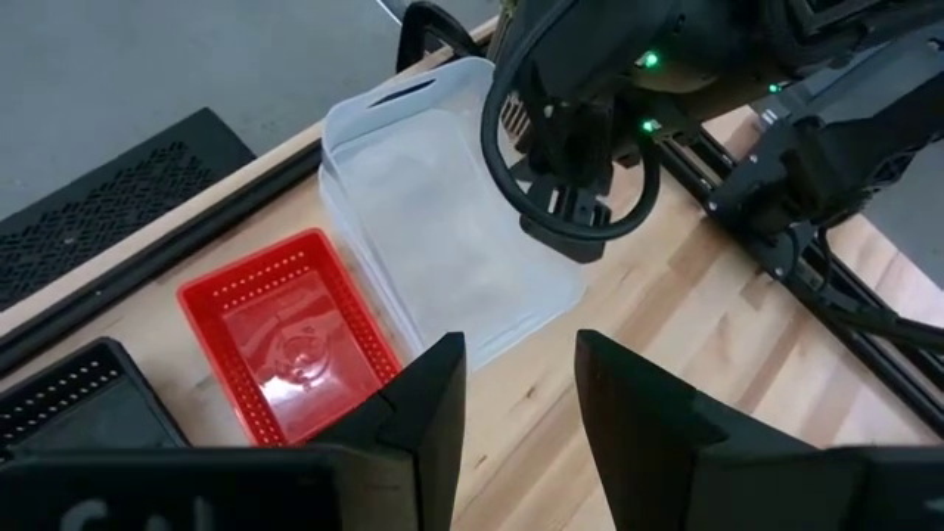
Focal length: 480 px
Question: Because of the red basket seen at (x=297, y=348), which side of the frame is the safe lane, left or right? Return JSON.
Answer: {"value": "right"}

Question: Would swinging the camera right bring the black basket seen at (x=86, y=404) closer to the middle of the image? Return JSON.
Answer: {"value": "no"}

